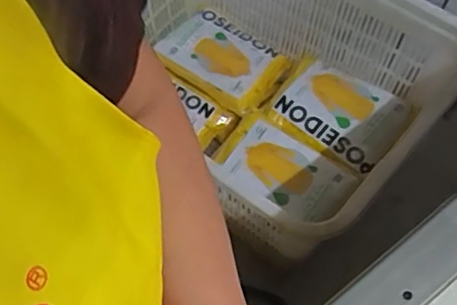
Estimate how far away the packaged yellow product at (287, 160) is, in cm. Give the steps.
Edges: (227, 139), (339, 209)
Real span ~ 29.9 cm
Span in the image = sqrt((339 - 227)**2 + (209 - 139)**2) = 132 px
Focal length ~ 540 px
Distance = focal length * real span / span in the image = 540 * 29.9 / 132 = 122.3 cm
